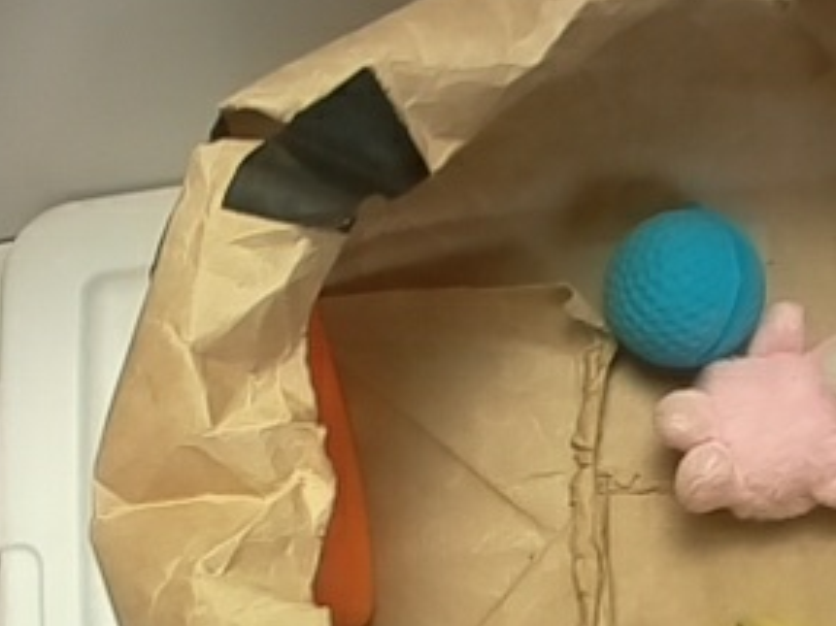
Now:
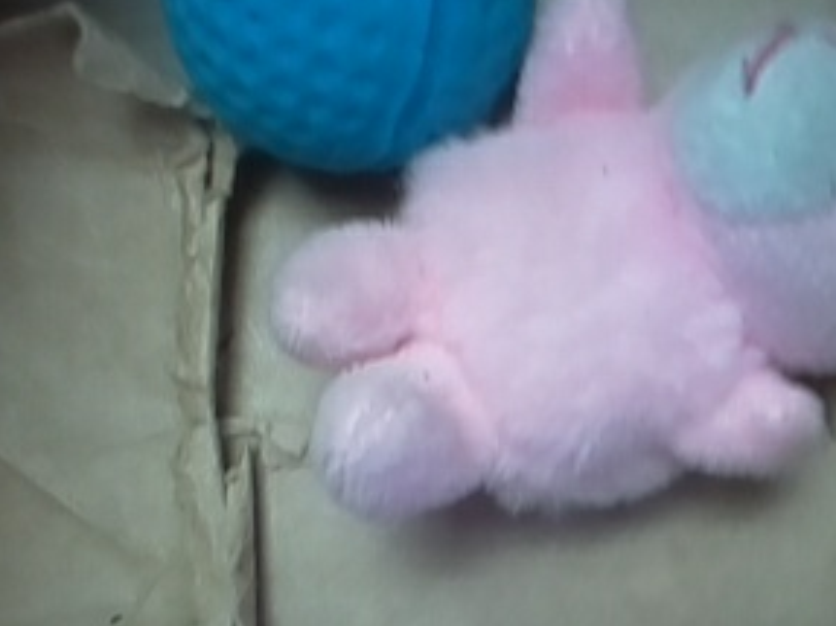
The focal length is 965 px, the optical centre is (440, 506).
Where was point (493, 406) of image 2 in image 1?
[744, 469]
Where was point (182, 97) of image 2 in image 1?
[601, 324]
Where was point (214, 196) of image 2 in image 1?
[602, 366]
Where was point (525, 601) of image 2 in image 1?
[730, 565]
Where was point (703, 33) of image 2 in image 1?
[825, 314]
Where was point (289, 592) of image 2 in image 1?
[617, 551]
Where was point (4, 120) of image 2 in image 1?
[500, 322]
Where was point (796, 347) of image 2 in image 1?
out of view
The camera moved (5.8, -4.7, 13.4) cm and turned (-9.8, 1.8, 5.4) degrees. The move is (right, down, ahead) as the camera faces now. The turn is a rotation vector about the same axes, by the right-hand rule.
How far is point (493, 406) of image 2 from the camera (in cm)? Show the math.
Match in image 1: (744, 469)
Lens distortion: small
Corrected for the turn = (744, 469) rotated by (9.8, -1.8, -5.4) degrees = (705, 275)
Disparity in x = 705 − 493 = 212 px
Pixels from centre = 705 − 440 = 265 px
Depth = (focal length × move right − pixels from centre × move ahead) / disparity = (965 × 5.8 − 265 × 13.4) / 212 = (5597 − 3551) / 212 = 2046 / 212 = 9.7 cm
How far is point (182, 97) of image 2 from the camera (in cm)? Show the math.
Match in image 1: (601, 324)
Lens distortion: small
Corrected for the turn = (601, 324) rotated by (9.8, -1.8, -5.4) degrees = (551, 133)
Disparity in x = 551 − 182 = 369 px
Pixels from centre = 551 − 440 = 111 px
Depth = (focal length × move right − pixels from centre × move ahead) / disparity = (965 × 5.8 − 111 × 13.4) / 369 = (5597 − 1487.4) / 369 = 4109.6 / 369 = 11.1 cm
